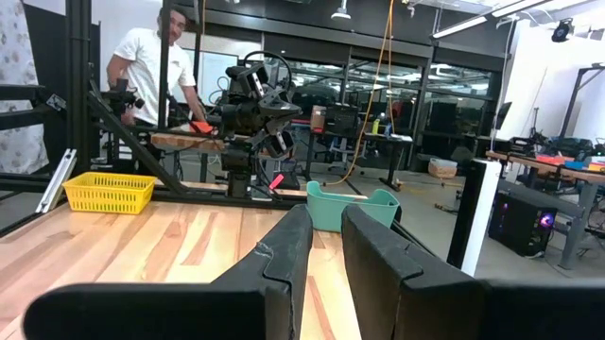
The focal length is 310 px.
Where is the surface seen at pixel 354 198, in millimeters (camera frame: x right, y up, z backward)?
(133, -78, -771)

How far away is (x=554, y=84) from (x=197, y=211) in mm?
5122

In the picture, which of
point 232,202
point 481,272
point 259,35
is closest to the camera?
point 232,202

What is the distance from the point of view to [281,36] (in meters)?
4.201

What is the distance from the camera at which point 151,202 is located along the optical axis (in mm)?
717

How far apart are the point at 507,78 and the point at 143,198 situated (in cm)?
519.3

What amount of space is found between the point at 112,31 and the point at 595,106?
232.20 inches

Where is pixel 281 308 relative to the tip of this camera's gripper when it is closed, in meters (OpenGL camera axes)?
(-0.013, -0.002, 0.065)

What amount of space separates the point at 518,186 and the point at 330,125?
2073 millimetres

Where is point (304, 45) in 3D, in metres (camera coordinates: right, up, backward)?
(0.058, 1.680, -4.248)

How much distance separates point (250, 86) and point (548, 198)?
3228 mm

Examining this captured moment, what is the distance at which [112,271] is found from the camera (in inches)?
17.18

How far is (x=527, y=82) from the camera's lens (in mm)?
4179

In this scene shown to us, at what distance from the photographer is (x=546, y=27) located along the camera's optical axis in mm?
4063

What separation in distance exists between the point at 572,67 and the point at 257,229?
5191mm

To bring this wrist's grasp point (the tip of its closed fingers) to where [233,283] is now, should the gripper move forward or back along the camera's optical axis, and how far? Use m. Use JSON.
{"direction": "back", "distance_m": 0.052}

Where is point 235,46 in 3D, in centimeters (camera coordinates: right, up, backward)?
(-88.0, 164.1, -417.9)

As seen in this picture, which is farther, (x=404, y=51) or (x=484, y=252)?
(x=404, y=51)

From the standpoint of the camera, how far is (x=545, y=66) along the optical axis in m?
4.106

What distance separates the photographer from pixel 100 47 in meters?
3.530

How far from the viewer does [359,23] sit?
425.4 cm

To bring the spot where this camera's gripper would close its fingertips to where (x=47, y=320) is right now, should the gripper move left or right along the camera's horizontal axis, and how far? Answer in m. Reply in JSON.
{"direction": "left", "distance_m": 0.039}

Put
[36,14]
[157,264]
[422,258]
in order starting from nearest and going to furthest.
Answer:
[422,258] < [157,264] < [36,14]

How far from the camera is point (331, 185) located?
156.38 inches

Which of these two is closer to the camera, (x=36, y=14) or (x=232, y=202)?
(x=232, y=202)

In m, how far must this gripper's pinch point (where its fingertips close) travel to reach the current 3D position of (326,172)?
4.367

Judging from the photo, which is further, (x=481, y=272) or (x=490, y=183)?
(x=481, y=272)
